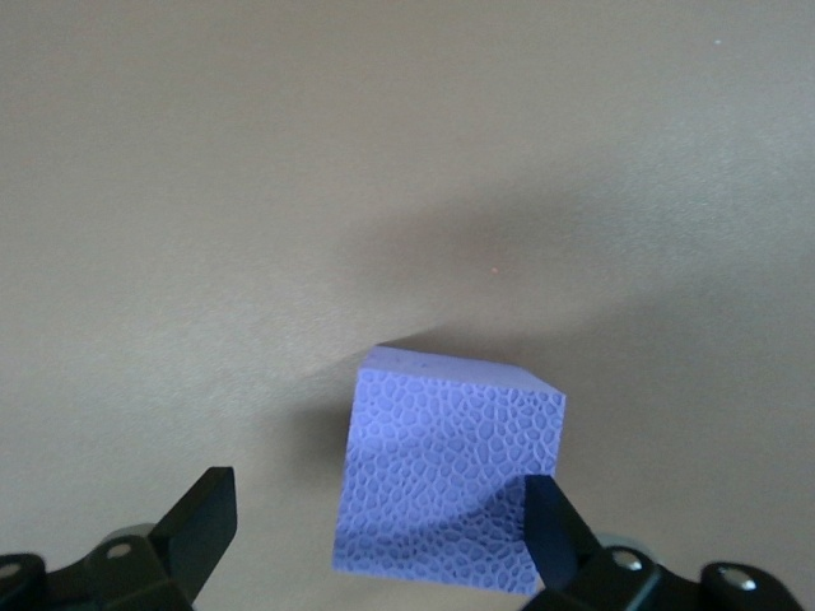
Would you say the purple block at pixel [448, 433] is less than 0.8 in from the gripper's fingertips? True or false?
false
